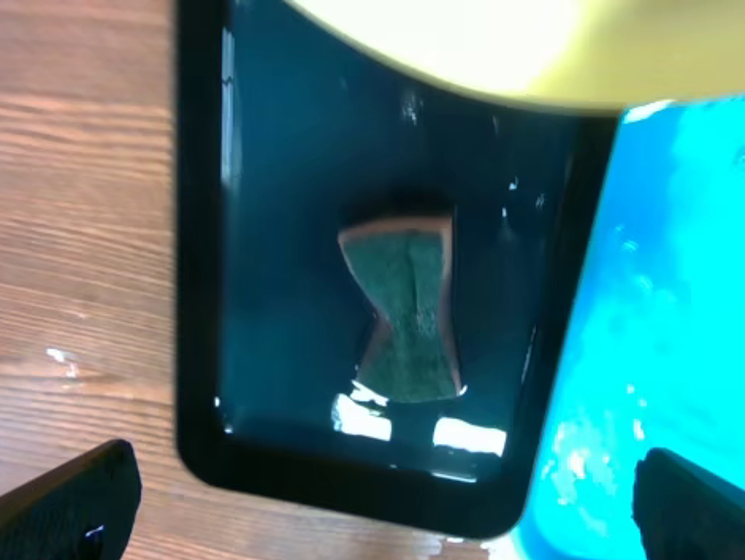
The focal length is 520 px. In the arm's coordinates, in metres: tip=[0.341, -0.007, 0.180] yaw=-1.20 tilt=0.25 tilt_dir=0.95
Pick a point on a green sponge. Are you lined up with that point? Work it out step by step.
Green sponge: pixel (404, 310)
Where the gripper would land: (431, 279)
Gap right in the image ~ -0.013 m
Gap up in the image ~ -0.017 m
Image right, in the arm's axes = (cos(yaw), sin(yaw)) = (cos(-1.20), sin(-1.20)) = (0.362, -0.932)
Image up, in the arm's axes = (-sin(yaw), cos(yaw)) = (0.932, 0.362)
Move = gap right * image right + gap up * image up = -0.013 * (0.362, -0.932) + (-0.017) * (0.932, 0.362) = (-0.021, 0.006) m
Goal = tip + move = (0.341, -0.007) + (-0.021, 0.006) = (0.320, -0.001) m
Length of the move = sqrt((-0.021)**2 + 0.006**2) = 0.022 m
Lined up (within 0.02 m)? 0.022 >= 0.02, so no
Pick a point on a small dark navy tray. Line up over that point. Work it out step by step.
Small dark navy tray: pixel (262, 318)
Where the gripper would land: (431, 279)
Gap right in the image ~ -0.094 m
Gap up in the image ~ -0.032 m
Image right, in the arm's axes = (cos(yaw), sin(yaw)) = (cos(-1.20), sin(-1.20)) = (0.362, -0.932)
Image up, in the arm's axes = (-sin(yaw), cos(yaw)) = (0.932, 0.362)
Move = gap right * image right + gap up * image up = -0.094 * (0.362, -0.932) + (-0.032) * (0.932, 0.362) = (-0.064, 0.076) m
Goal = tip + move = (0.341, -0.007) + (-0.064, 0.076) = (0.277, 0.069) m
Length of the move = sqrt((-0.064)**2 + 0.076**2) = 0.099 m
Lined up before the move (within 0.02 m)? 0.099 >= 0.02, so no
